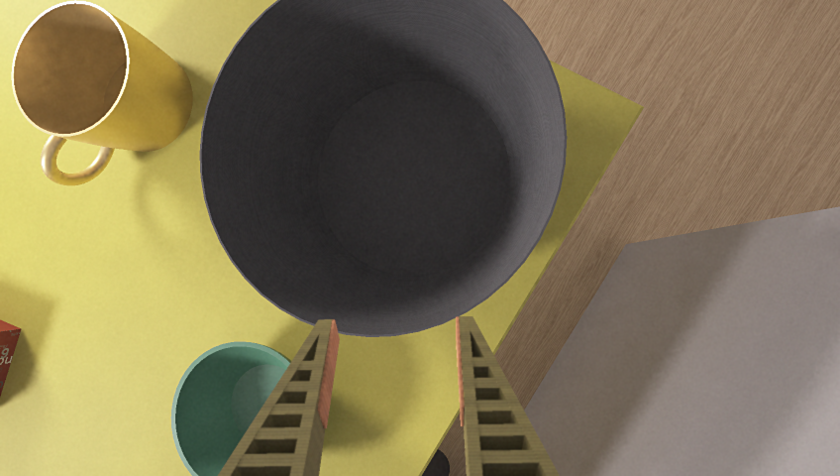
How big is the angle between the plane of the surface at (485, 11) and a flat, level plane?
81°
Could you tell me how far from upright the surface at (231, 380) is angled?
36°
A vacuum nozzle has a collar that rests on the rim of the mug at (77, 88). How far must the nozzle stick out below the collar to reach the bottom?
8 cm
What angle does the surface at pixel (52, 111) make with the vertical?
3°
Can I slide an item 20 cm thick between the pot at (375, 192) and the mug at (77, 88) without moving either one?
no
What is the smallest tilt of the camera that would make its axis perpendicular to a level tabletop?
11°
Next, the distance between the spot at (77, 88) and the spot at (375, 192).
26 cm
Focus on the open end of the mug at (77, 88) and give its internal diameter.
9 cm
